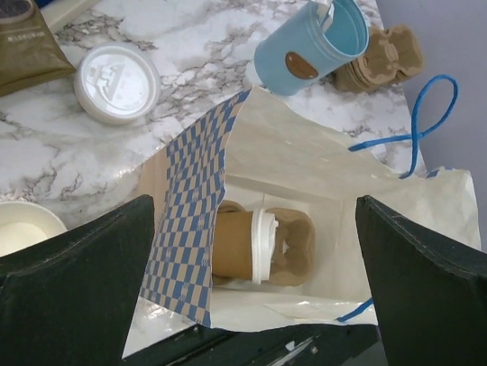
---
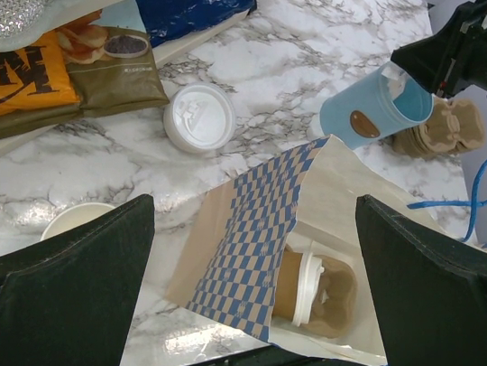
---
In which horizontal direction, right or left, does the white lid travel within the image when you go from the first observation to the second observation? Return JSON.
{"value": "right"}
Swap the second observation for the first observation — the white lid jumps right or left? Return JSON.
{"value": "left"}
